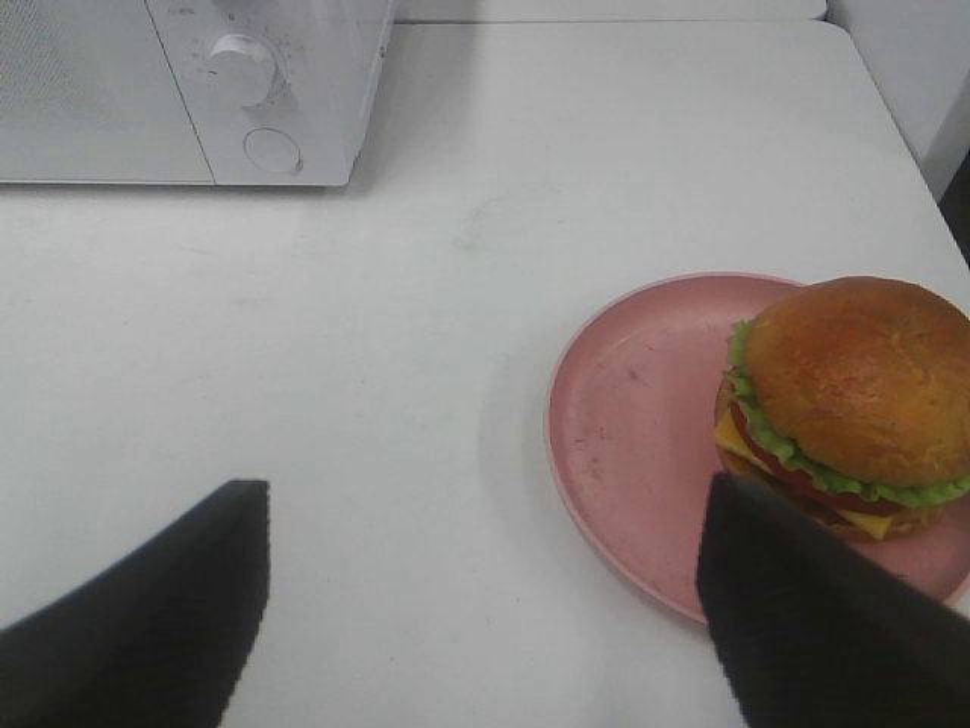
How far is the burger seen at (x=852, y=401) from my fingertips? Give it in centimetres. approximately 23.6 centimetres
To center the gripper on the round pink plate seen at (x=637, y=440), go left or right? right
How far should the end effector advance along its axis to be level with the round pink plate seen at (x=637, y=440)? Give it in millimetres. approximately 245 millimetres
